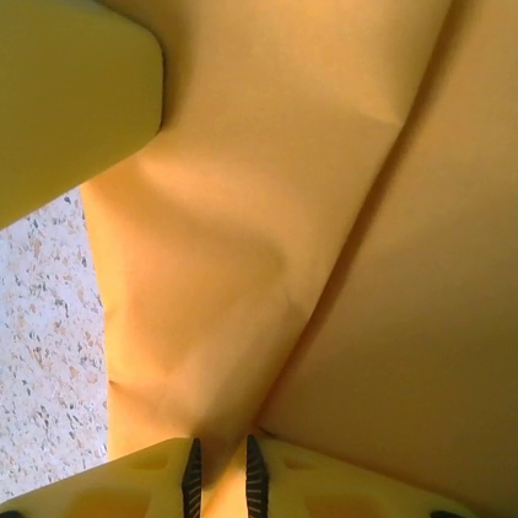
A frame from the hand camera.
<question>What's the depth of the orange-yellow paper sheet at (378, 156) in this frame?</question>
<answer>2.6 inches.</answer>
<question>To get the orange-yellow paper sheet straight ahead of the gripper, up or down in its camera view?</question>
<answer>The gripper should go up.</answer>
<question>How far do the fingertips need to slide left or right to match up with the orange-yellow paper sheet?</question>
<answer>0.8 inches to the right, more or less.</answer>
